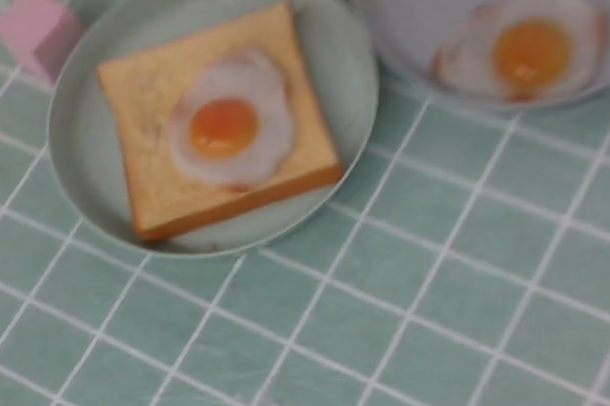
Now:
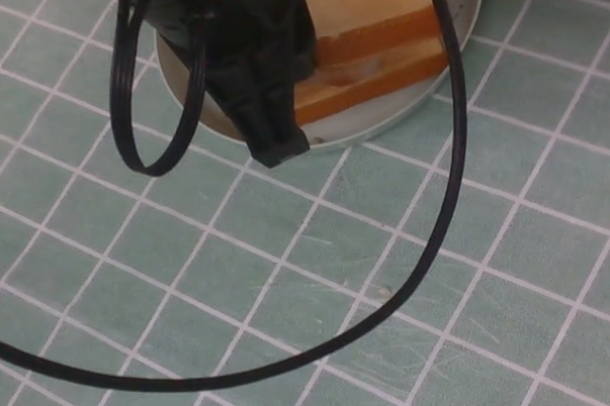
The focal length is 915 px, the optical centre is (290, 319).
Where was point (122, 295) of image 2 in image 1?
[6, 402]
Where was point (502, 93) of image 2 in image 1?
[394, 205]
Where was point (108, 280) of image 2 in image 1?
out of view
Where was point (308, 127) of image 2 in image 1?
[205, 231]
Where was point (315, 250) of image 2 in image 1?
[206, 360]
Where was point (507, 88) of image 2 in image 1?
[399, 200]
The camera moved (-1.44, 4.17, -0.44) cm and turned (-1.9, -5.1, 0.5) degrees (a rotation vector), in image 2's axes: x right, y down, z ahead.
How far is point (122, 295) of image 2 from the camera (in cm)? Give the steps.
In image 1: (6, 402)
Lens distortion: small
Corrected for the turn = (6, 402) rotated by (1.9, 5.1, -0.5) degrees = (94, 372)
Parallax in y = 372 - 295 = 77 px
Pixels from centre = 372 - 319 = 53 px
Depth = (focal length * move down - pixels from centre * move ahead) / parallax = (915 * 4.17 - 53 * (-0.44)) / 77 = (3815.55 - (-23.32)) / 77 = 3838.87 / 77 = 49.9 cm
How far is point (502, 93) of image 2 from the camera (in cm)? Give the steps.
In image 1: (394, 205)
Lens distortion: small
Corrected for the turn = (394, 205) rotated by (1.9, 5.1, -0.5) degrees = (477, 171)
Parallax in y = 171 - 93 = 78 px
Pixels from centre = 171 - 319 = -148 px
Depth = (focal length * move down - pixels from centre * move ahead) / parallax = (915 * 4.17 - (-148) * (-0.44)) / 78 = (3815.55 - 65.12) / 78 = 3750.43 / 78 = 48.1 cm
